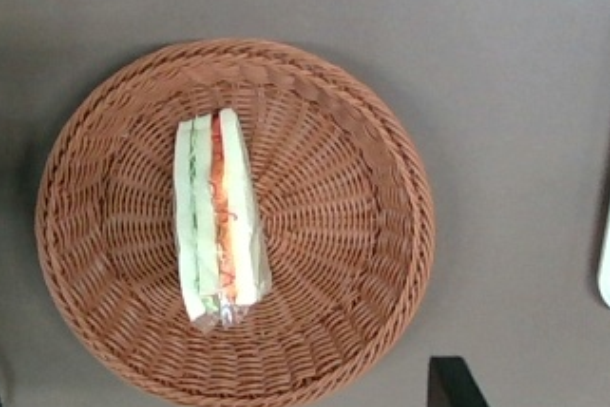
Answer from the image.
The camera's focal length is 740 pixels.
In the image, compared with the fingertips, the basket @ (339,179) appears higher.
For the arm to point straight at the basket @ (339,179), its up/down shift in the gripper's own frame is 6.0 centimetres down.
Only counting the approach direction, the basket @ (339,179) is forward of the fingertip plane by 40.6 centimetres.
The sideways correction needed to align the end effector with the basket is 3.8 centimetres right.
